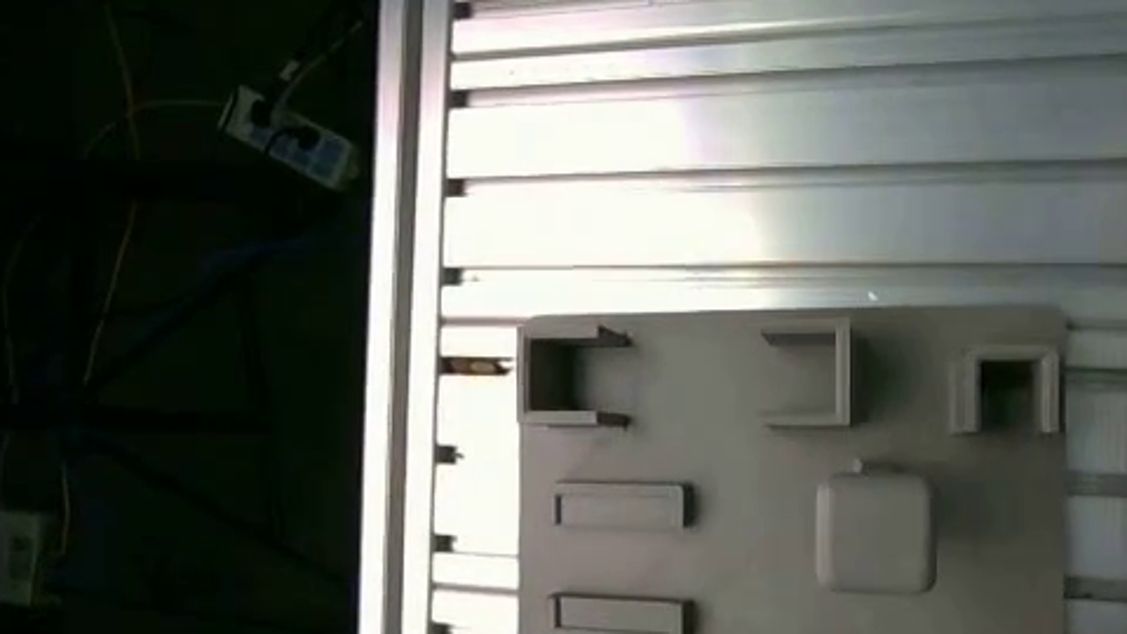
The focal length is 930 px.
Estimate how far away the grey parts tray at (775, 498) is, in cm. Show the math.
Actual size ~ 21.4 cm
Edges: (522, 562), (1062, 562)
Size in the image = 1062 - 522 = 540 px
Distance from the camera = focal length * actual size / size in the image = 930 * 21.4 / 540 = 36.9 cm
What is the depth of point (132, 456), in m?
1.349
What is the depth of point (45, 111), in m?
1.396
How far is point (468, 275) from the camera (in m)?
0.416
